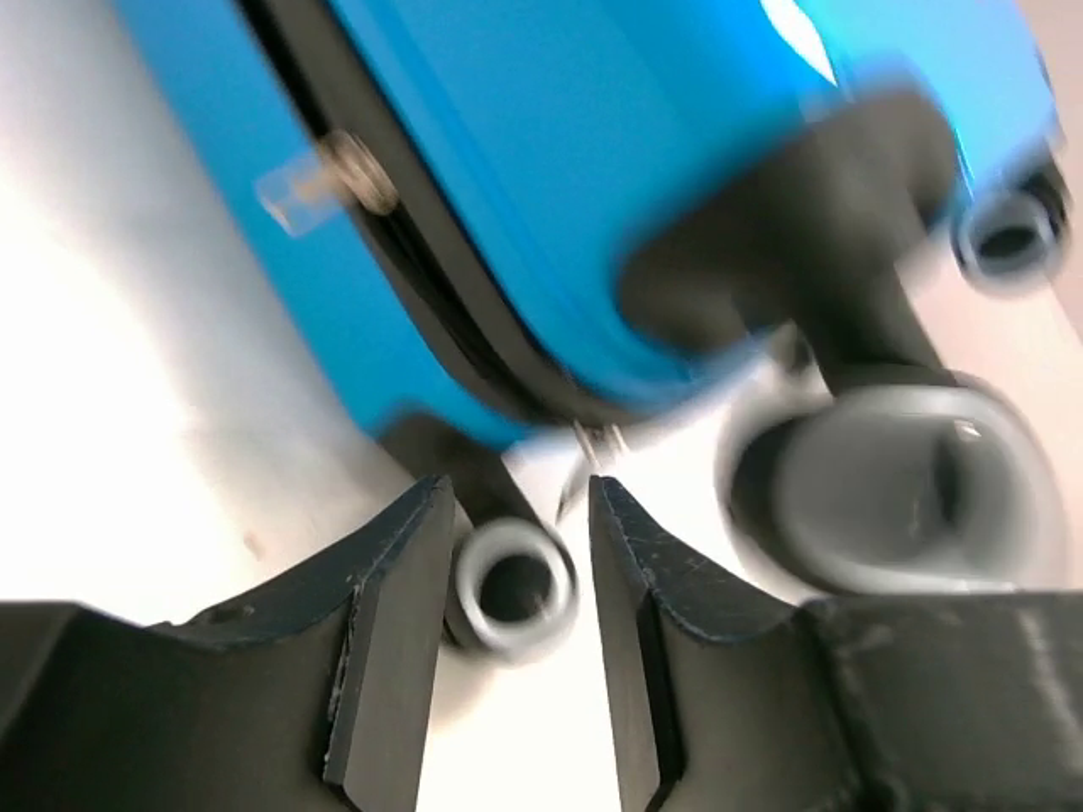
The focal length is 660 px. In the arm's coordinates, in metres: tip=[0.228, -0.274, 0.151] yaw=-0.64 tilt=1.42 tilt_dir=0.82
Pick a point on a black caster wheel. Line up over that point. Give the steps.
Black caster wheel: pixel (513, 592)
Going straight down, the gripper lands at: (317, 604)
Offset right in the image ≈ 0.061 m
Offset up in the image ≈ 0.004 m
Image right, in the arm's axes = (cos(yaw), sin(yaw)) = (cos(-0.64), sin(-0.64)) = (0.802, -0.597)
Image up, in the arm's axes = (-sin(yaw), cos(yaw)) = (0.597, 0.802)
Move = offset right · image right + offset up · image up = 0.061 · (0.802, -0.597) + 0.004 · (0.597, 0.802) = (0.051, -0.033) m
Goal = tip + move = (0.228, -0.274) + (0.051, -0.033) = (0.279, -0.307) m
Length of the move = √(0.051² + (-0.033)²) = 0.061 m
Lined up before moving (within 0.02 m)? 0.061 ≥ 0.02, so no
